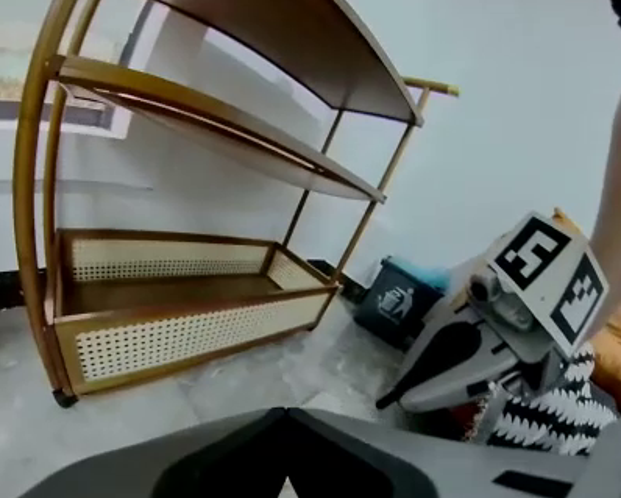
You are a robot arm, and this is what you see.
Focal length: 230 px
[INFO] nearer of the spot at pixel (417,288) and the rattan bottom shelf at (181,305): the rattan bottom shelf at (181,305)
[INFO] the spot at pixel (142,178)-the spot at pixel (450,153) closer to camera: the spot at pixel (142,178)
[INFO] straight-line distance the spot at pixel (417,288) to the rattan bottom shelf at (181,305): 796mm
[INFO] the spot at pixel (333,400) depth estimate: 496mm
[INFO] closer to camera (the spot at pixel (311,372) vs the spot at pixel (414,353)): the spot at pixel (414,353)
[INFO] the spot at pixel (266,275) range from camera: 856mm
